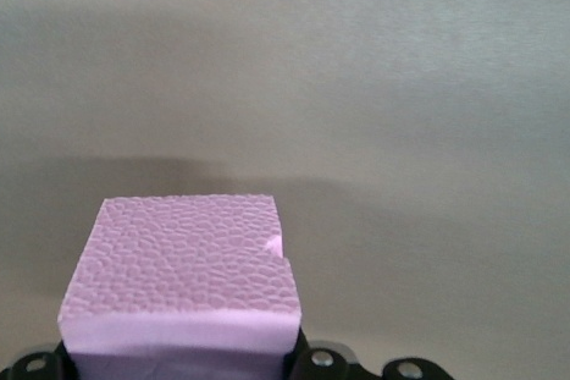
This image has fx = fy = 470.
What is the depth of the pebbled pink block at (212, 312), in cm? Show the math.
Real size ≈ 5.9 cm
Opposite edges: (59, 314), (300, 311)
Apparent size = sqrt((300 - 59)^2 + (314 - 311)^2) = 241 px
Depth = focal length * real size / apparent size = 470 * 5.9 / 241 = 11.5 cm
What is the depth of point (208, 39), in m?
0.209
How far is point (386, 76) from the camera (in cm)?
21.0
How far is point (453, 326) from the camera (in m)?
0.236
